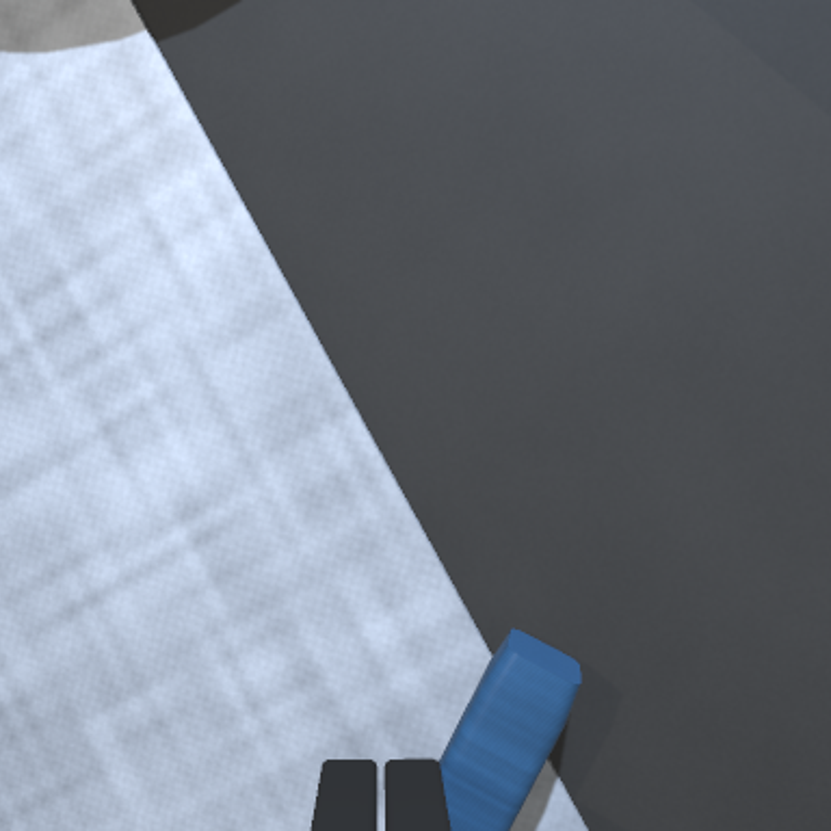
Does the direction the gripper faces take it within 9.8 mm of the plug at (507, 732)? No
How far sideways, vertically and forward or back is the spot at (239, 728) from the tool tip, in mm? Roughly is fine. 23 mm to the left, then 5 mm up, then 24 mm forward
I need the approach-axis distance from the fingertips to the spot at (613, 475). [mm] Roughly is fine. Roughly 13 mm
